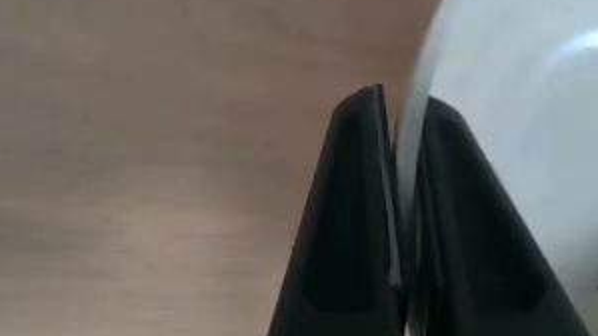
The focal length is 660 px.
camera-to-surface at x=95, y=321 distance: 5.6 inches
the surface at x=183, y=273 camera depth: 5.8 inches
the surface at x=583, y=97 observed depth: 5.9 inches
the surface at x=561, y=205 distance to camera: 5.9 inches
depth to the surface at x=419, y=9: 6.5 inches
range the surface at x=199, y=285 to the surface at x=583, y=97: 3.9 inches
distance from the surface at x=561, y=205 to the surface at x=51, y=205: 4.6 inches
